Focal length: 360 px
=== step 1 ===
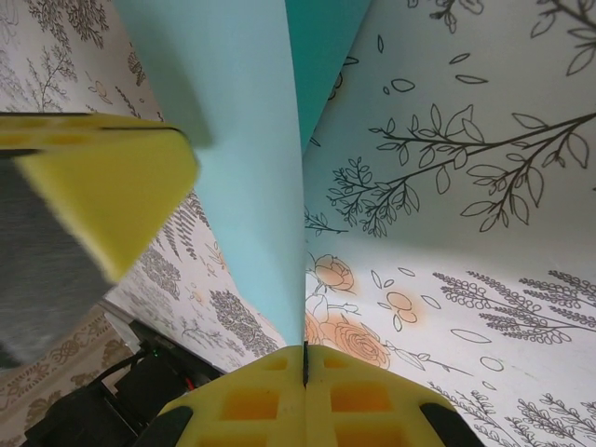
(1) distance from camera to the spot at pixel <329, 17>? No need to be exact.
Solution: about 8 centimetres
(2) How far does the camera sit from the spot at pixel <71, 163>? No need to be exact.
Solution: about 8 centimetres
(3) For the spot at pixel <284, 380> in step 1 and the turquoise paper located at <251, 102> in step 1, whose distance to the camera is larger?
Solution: the turquoise paper located at <251, 102> in step 1
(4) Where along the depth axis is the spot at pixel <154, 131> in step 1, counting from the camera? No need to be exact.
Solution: about 10 centimetres
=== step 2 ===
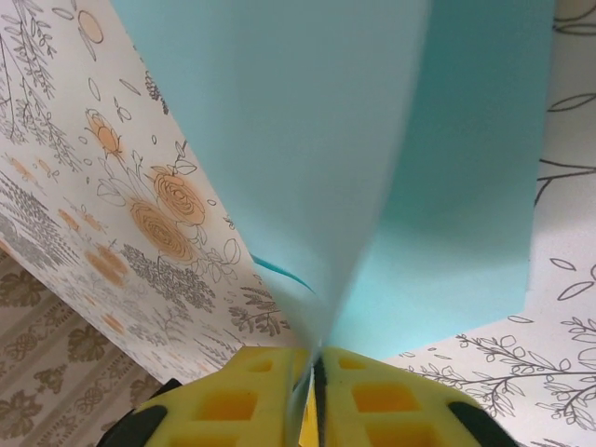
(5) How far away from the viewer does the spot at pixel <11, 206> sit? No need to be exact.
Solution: about 32 centimetres
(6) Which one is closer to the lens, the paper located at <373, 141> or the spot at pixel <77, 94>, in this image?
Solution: the paper located at <373, 141>
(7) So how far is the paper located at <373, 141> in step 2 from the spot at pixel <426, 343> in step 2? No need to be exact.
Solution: about 8 centimetres
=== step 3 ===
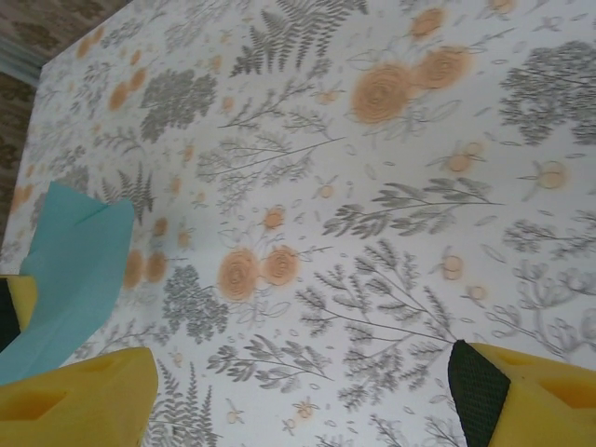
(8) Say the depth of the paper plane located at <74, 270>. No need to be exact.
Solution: about 26 centimetres
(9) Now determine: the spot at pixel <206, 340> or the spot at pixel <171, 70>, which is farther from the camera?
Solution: the spot at pixel <171, 70>
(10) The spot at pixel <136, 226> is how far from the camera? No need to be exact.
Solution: about 38 centimetres
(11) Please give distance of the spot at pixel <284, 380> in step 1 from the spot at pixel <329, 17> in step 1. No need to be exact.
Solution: about 7 centimetres
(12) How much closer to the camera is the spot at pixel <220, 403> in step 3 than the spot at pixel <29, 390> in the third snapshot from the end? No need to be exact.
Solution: 32 centimetres
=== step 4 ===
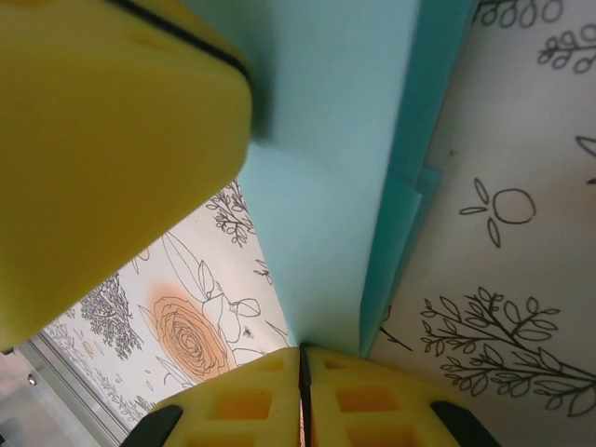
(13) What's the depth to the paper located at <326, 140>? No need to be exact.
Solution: about 6 centimetres
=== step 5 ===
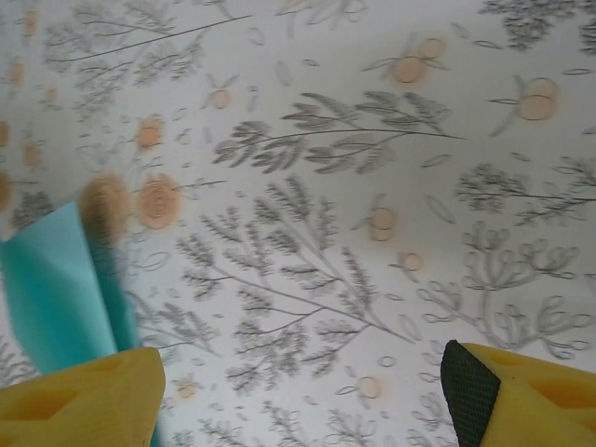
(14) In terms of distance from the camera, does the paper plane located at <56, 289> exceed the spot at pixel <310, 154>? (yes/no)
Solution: yes
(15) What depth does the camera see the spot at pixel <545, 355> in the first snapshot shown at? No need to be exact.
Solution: about 10 centimetres
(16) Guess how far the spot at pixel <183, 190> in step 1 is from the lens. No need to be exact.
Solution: about 10 centimetres
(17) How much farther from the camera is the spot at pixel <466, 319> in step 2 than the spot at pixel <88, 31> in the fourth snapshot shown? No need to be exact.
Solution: 7 centimetres
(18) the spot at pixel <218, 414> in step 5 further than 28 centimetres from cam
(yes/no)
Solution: no
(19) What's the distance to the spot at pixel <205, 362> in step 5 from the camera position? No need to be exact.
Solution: about 18 centimetres
